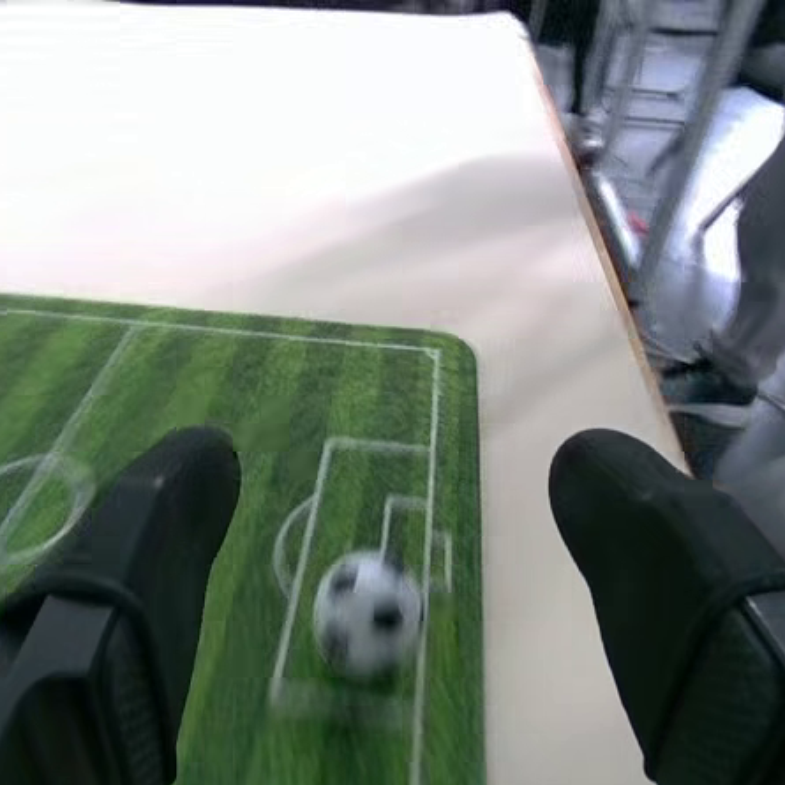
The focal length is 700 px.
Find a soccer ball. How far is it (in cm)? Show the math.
Pixel: (367, 600)
Endpoints: (314, 614), (422, 614)
Size in pixels = 422 − 314 = 108 px
Physical size ≈ 2.4 cm
Distance = focal length × physical size ÷ size in pixels = 700 × 2.4 ÷ 108 = 15.6 cm
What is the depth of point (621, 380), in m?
0.220
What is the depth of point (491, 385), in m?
0.218
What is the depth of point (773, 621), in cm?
6.2
